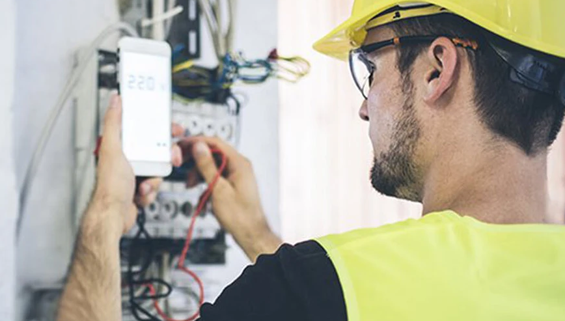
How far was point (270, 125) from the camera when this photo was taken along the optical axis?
1.65m

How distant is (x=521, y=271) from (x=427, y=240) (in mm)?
97

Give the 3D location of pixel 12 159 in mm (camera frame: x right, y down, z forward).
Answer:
(-373, -1, 986)

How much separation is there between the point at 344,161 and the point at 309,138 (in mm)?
141

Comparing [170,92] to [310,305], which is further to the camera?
[170,92]

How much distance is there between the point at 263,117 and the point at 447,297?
38.3 inches

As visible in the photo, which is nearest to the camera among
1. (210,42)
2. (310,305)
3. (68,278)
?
(310,305)

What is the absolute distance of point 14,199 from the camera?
0.98 m

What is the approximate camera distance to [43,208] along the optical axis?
4.13 ft

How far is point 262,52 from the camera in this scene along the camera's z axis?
1.64 metres

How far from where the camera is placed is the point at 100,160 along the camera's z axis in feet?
3.82

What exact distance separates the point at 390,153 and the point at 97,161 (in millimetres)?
533

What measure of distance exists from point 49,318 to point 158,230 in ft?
0.79

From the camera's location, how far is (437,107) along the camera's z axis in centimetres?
93

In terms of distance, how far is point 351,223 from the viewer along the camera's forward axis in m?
1.93

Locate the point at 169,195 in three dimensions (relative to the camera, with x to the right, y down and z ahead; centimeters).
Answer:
(-20, 6, 131)

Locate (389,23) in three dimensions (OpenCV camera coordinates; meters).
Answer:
(0.14, -0.18, 1.00)

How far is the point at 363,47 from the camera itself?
103 cm

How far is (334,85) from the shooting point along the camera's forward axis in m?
1.88

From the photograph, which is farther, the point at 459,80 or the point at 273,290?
the point at 459,80

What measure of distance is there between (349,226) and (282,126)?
0.35m

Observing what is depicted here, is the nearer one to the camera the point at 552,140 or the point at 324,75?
the point at 552,140

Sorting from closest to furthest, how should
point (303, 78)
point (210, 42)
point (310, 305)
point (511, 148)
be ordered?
1. point (310, 305)
2. point (511, 148)
3. point (210, 42)
4. point (303, 78)
